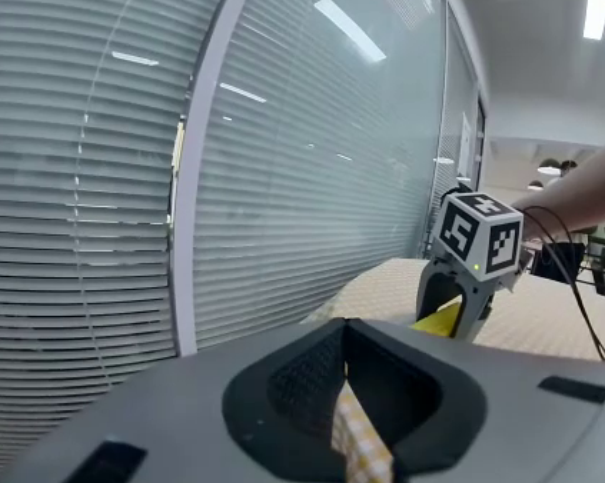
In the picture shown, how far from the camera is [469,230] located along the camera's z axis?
0.571 ft

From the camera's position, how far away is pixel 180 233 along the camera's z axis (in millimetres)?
356

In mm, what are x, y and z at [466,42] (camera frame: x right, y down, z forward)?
(1281, -1598, 984)

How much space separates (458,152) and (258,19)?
59.30 inches

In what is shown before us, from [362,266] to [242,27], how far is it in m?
0.752

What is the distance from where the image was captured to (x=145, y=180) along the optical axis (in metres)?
0.305

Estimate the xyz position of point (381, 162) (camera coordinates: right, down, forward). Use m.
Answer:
(0.262, -0.267, 0.661)

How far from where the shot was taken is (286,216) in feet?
1.626

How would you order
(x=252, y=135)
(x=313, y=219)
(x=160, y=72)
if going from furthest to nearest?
(x=313, y=219) > (x=252, y=135) > (x=160, y=72)

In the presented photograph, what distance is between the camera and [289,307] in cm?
58.1

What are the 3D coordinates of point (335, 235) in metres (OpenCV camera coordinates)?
(0.094, -0.018, 0.616)

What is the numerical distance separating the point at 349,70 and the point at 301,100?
20.4cm

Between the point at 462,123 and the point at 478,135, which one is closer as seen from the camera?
the point at 462,123

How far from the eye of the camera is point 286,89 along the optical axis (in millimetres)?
396

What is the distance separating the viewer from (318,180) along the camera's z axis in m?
0.522

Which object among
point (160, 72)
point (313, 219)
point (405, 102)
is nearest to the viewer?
point (160, 72)

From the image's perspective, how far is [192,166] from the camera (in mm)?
336

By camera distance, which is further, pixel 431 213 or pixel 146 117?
pixel 431 213

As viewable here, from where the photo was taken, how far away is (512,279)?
0.179 m

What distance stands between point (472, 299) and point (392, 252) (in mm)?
703

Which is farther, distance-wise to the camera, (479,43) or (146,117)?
(479,43)

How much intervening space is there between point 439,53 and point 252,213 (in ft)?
4.246

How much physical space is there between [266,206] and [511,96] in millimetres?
3567
